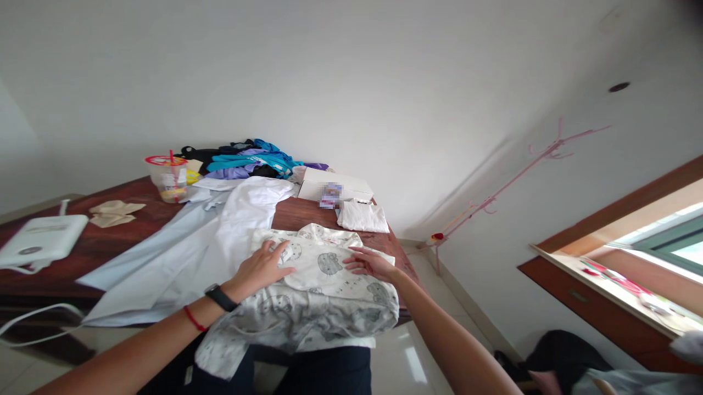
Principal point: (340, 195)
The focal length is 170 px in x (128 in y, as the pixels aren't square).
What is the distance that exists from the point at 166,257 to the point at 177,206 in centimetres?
24.8

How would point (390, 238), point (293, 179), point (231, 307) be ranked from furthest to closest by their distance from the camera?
point (293, 179)
point (390, 238)
point (231, 307)

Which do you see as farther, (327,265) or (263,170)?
(263,170)

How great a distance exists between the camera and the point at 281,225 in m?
0.580

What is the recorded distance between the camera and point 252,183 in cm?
71.0

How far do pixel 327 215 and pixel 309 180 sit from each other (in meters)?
0.211

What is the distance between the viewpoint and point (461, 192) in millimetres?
1365

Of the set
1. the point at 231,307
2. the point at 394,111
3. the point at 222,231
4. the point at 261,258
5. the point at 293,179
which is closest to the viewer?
the point at 231,307

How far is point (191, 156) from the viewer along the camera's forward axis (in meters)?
0.788

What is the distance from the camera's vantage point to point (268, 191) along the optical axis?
0.673 meters

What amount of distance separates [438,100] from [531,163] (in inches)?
30.53

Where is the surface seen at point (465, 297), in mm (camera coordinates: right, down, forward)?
(1008, 1089, 1363)

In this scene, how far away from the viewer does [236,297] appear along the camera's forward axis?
0.289 m

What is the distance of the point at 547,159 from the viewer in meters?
1.020

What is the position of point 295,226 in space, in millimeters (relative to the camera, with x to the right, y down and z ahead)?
(-157, 143, 590)

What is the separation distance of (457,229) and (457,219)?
119mm

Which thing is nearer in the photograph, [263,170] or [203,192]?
[203,192]

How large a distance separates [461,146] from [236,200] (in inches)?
54.61

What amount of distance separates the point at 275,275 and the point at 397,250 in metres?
0.452

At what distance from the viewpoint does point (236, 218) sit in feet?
1.740

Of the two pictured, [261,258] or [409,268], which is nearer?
[261,258]

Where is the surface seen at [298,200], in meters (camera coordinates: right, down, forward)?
(-0.192, 0.034, 0.776)

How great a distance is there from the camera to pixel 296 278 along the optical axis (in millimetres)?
414
